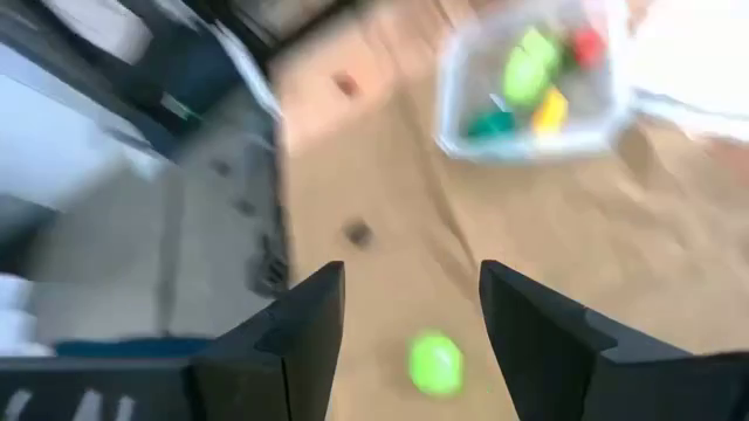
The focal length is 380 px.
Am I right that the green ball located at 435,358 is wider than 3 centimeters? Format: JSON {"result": true}
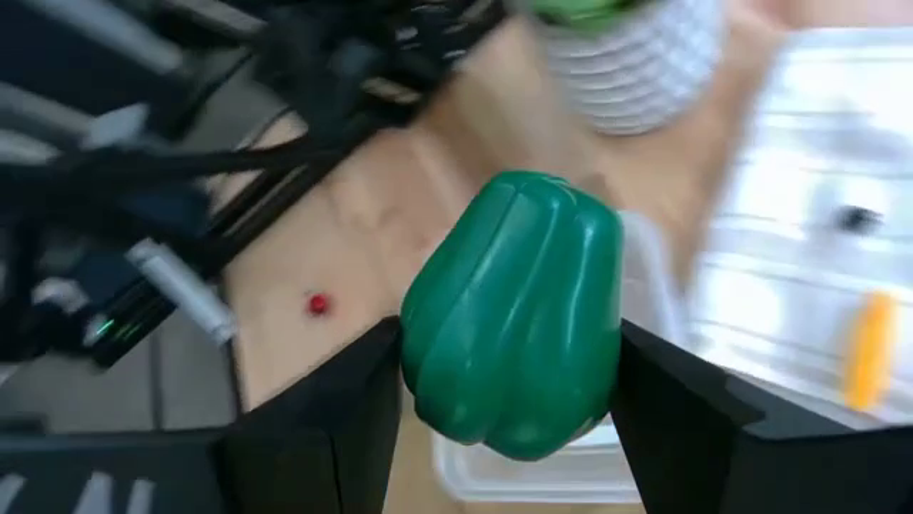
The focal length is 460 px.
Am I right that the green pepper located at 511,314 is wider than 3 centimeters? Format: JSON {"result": true}
